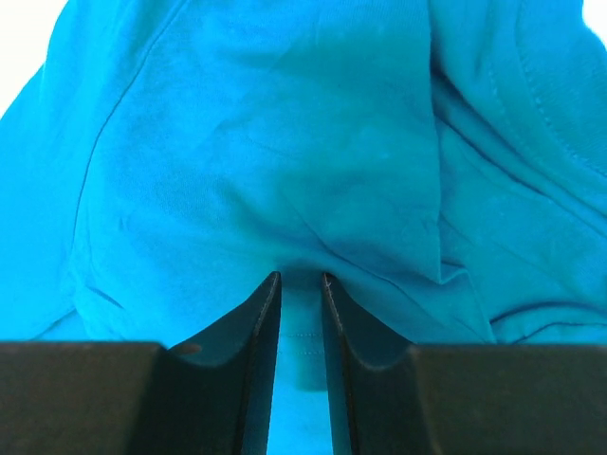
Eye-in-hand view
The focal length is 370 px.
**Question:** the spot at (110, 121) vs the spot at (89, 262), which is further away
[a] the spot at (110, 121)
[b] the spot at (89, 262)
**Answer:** [b] the spot at (89, 262)

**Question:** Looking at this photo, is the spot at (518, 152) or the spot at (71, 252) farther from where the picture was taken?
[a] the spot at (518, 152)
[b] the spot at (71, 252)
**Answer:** [b] the spot at (71, 252)

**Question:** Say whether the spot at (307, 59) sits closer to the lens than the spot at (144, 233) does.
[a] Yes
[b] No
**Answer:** [a] Yes

